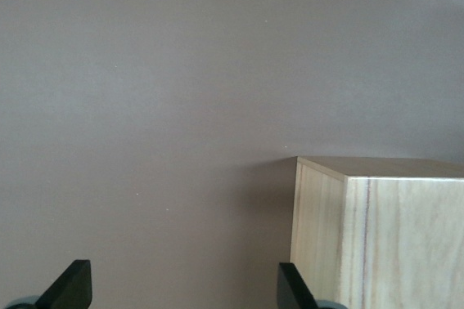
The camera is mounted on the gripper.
How far must the end effector move forward until its tips are level with the block?
24.7 cm.
How much do the fingers need to go left or right to get in line with the block?
23.8 cm right.
